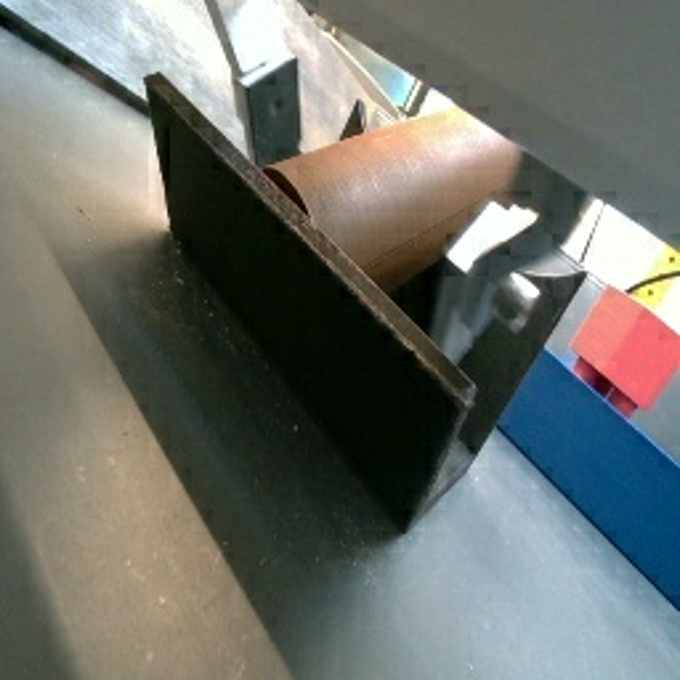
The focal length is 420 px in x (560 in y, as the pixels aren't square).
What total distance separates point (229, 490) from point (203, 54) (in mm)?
336

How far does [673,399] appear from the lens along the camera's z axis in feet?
1.57

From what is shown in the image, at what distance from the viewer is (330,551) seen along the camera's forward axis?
86 millimetres

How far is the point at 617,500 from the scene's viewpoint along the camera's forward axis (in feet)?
0.81

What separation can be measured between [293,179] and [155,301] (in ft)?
0.15

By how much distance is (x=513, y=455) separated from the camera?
9.90 inches

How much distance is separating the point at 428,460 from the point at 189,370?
2.31 inches

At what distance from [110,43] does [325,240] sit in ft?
0.83

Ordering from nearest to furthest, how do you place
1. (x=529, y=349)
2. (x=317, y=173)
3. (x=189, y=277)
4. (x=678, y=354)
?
1. (x=317, y=173)
2. (x=189, y=277)
3. (x=529, y=349)
4. (x=678, y=354)

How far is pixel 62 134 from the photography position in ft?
0.53

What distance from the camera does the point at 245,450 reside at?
0.304ft

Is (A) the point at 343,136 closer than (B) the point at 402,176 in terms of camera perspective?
No

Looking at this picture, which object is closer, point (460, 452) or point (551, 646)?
point (551, 646)

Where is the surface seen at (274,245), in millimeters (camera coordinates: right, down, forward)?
(-15, -18, 105)

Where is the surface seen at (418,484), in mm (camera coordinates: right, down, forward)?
(20, 25, 96)

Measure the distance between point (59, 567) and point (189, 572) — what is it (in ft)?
0.06

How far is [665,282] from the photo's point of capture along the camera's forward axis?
21.33 inches

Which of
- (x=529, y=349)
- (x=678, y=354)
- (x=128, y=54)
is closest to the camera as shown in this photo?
(x=529, y=349)

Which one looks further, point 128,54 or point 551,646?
point 128,54

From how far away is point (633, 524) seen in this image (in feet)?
0.80

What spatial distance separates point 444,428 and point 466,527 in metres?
0.07

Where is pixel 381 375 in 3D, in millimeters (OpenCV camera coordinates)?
(11, 6, 91)

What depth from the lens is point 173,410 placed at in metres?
0.09
